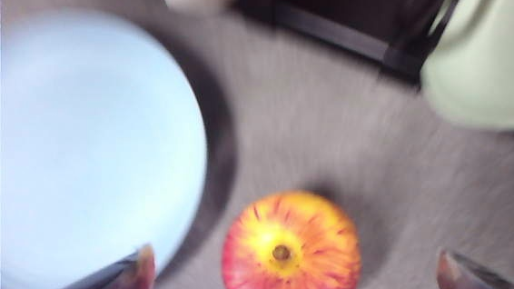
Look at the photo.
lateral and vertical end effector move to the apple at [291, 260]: 2 millimetres left, 31 millimetres down
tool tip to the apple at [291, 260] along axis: 48 millimetres
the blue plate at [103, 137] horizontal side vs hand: left
